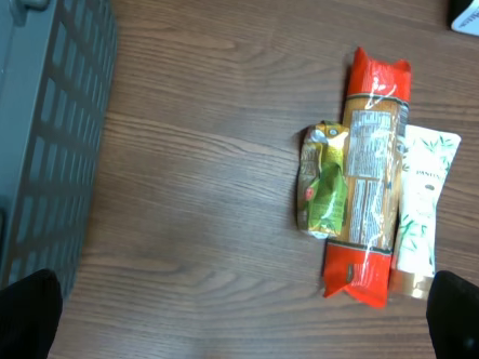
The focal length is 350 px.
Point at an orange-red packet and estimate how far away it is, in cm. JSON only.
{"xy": [375, 110], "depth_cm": 41.9}
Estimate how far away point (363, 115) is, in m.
0.42
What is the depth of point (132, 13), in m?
0.44
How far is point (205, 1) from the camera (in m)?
0.45
